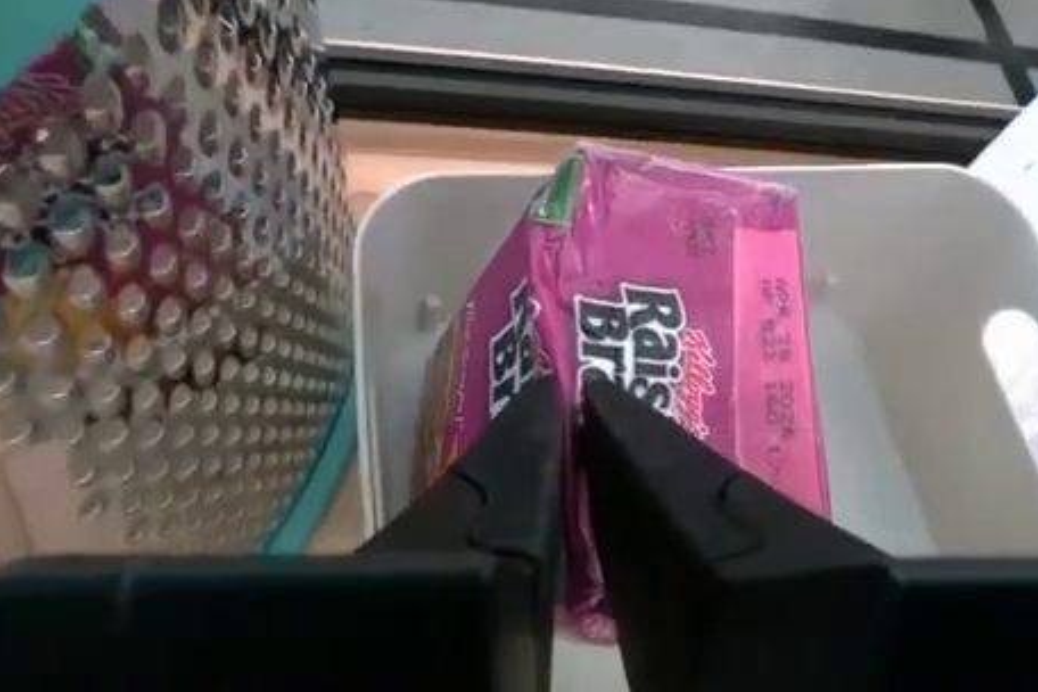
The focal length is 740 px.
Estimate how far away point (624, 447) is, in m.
0.082
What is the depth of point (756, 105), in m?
0.301
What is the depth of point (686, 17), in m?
1.618
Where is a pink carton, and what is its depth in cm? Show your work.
Position in the image: (636, 292)
Edges: (462, 311), (807, 339)
Size in the image = √((807 − 462)² + (339 − 311)²) = 346 px
Actual size ≈ 5.6 cm
Depth = focal length × actual size ÷ size in the image = 740 × 5.6 ÷ 346 = 12.0 cm
